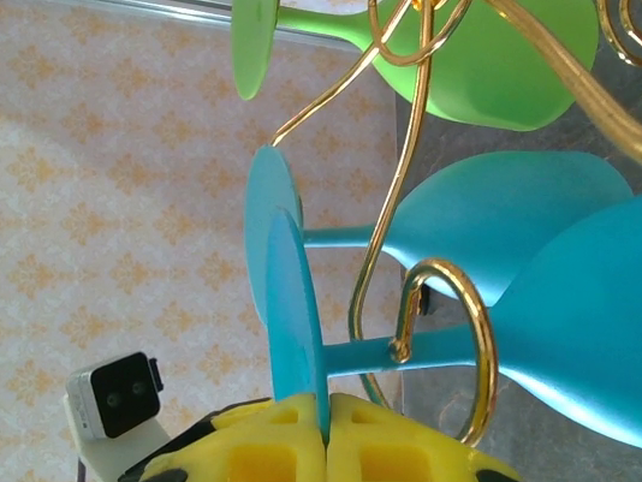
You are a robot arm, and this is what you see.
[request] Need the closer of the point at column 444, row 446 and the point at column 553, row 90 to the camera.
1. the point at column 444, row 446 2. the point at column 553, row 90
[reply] 1.
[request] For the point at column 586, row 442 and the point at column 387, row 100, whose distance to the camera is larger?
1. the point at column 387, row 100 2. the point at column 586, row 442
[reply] 1.
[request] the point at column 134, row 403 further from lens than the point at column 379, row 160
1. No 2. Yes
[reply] 1.
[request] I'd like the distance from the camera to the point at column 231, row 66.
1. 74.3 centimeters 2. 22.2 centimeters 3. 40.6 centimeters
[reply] 1.
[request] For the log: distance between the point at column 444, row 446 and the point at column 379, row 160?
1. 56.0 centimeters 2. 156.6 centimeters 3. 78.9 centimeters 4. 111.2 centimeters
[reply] 3.
